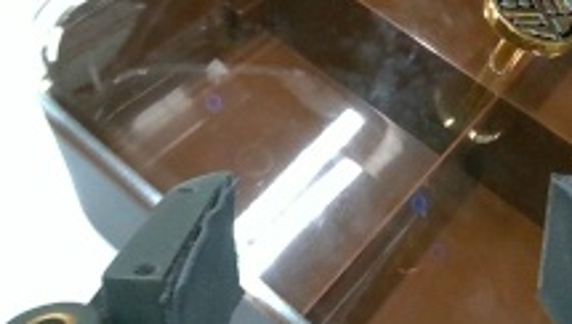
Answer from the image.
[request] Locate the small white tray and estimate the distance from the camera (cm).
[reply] There isn't a small white tray in this view.
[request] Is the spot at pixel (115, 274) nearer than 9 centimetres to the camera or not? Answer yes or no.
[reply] Yes.
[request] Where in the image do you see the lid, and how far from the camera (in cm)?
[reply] (336, 118), 26.3 centimetres
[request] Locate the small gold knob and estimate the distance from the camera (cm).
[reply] (533, 11), 19.0 centimetres
